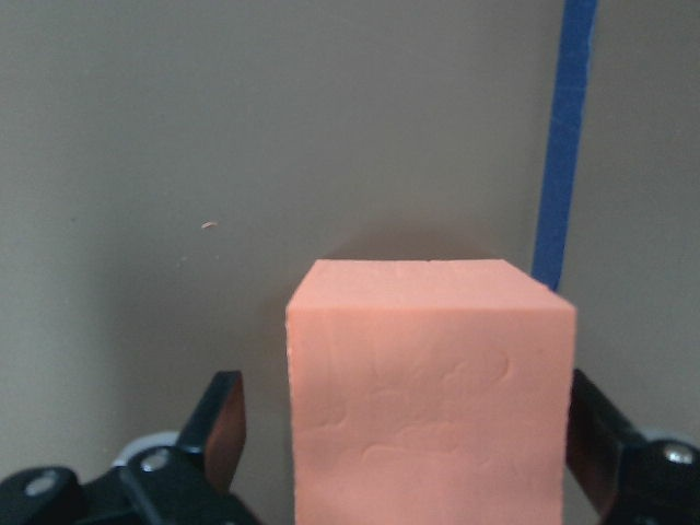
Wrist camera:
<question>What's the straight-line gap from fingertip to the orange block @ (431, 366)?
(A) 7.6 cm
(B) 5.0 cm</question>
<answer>(B) 5.0 cm</answer>
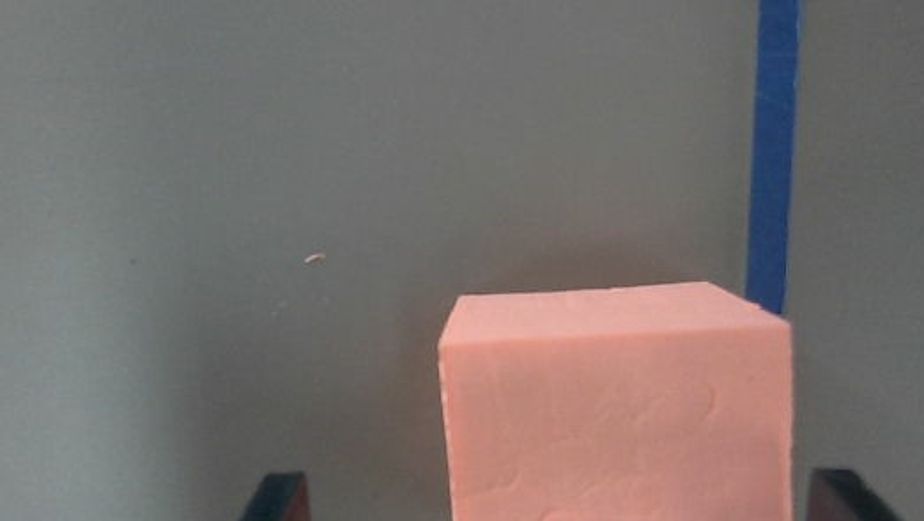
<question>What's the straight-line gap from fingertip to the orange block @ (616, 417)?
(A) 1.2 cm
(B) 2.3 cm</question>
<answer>(B) 2.3 cm</answer>
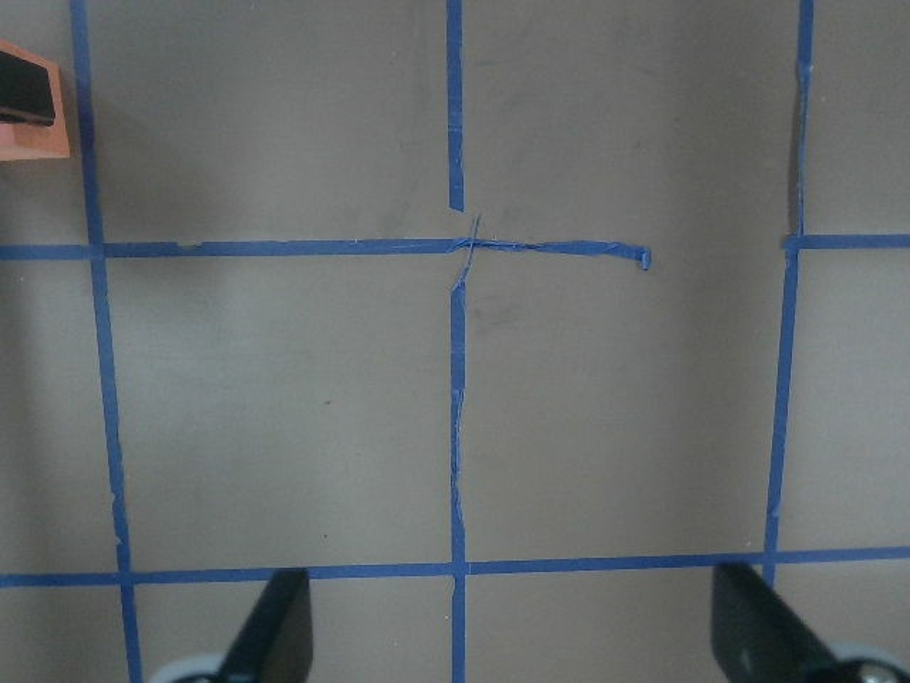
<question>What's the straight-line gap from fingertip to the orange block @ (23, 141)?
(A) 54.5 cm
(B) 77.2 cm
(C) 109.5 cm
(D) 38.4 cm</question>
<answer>(D) 38.4 cm</answer>
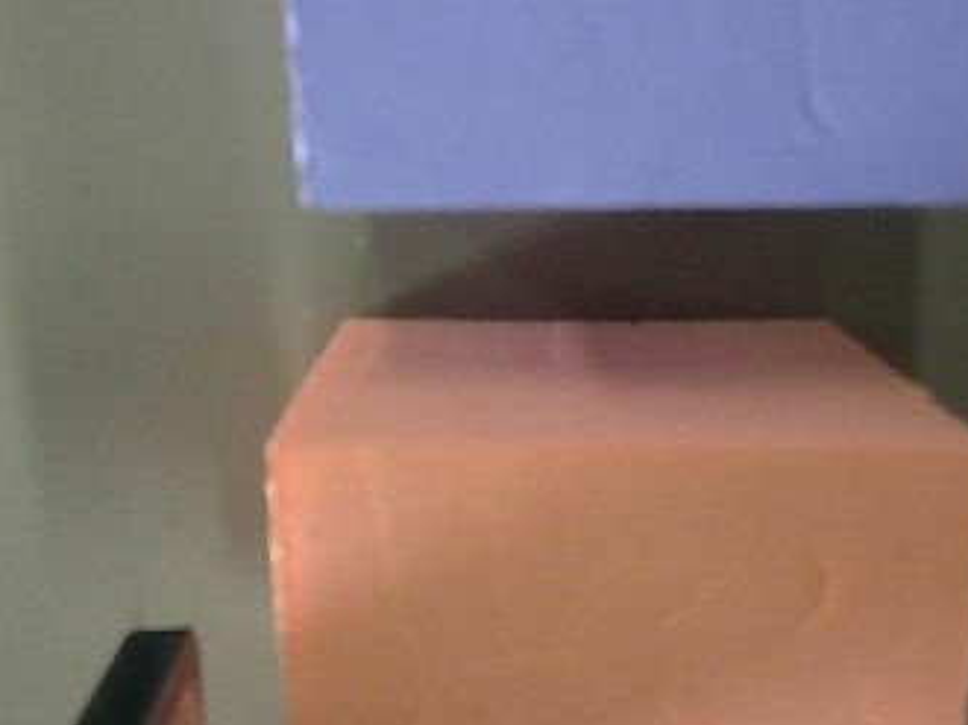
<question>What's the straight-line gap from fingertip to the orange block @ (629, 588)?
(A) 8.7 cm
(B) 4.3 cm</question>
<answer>(B) 4.3 cm</answer>
